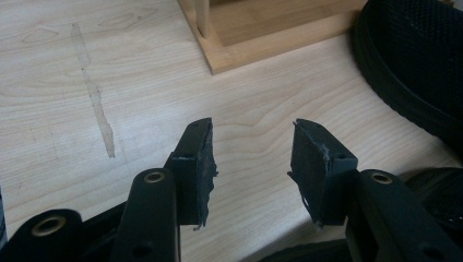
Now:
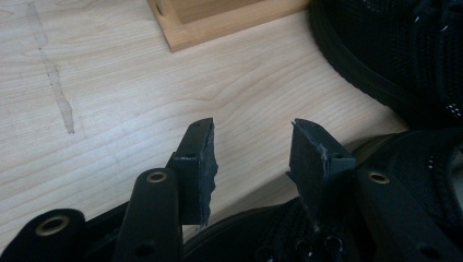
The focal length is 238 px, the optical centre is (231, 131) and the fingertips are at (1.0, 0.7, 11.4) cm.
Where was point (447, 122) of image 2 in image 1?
out of view
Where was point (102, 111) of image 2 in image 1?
[142, 135]
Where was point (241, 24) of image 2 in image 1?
[283, 47]
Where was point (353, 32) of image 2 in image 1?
[403, 59]
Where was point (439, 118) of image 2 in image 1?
out of view
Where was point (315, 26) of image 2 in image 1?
[357, 50]
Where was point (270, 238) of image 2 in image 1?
out of view
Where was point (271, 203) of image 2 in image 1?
[317, 239]
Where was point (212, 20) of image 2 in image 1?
[254, 43]
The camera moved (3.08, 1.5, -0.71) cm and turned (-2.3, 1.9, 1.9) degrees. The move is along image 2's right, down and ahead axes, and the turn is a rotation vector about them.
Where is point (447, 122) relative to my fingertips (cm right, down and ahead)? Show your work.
Same point in image 1: out of view, so can't triangulate
Depth by eye ≈ 19.7 cm
Right of the camera ≈ 18.1 cm
Down from the camera ≈ -0.7 cm
From the fingertips = (right, down, depth) - fingertips = (18.1, -0.7, 19.7) - (1.0, 0.7, 11.4) = (17.1, -1.4, 8.3) cm
Between the fingers? no
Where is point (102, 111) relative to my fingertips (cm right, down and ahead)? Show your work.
Same point in image 1: (142, 135)
Lens distortion: small
Corrected for the turn = (142, 135) rotated by (2.3, -1.9, -1.9) degrees = (133, 129)
Parallax in x = 133 - 102 = 31 px
Pixels from centre = 133 - 231 = -98 px
Depth = (focal length × move right - pixels from centre × move ahead) / parallax = (238 × 3.08 - (-98) × (-0.71)) / 31 = (733.04 - 69.58) / 31 = 663.46 / 31 = 21.4 cm
Right of the camera = (x - centre x) × depth / focal length = (102 - 231) × 21.4 / 238 = -11.6 cm
Down from the camera = (y - centre y) × depth / focal length = (111 - 131) × 21.4 / 238 = -1.8 cm
From the fingertips = (right, down, depth) - fingertips = (-11.6, -1.8, 21.4) - (1.0, 0.7, 11.4) = (-12.6, -2.5, 10.0) cm
Between the fingers? no
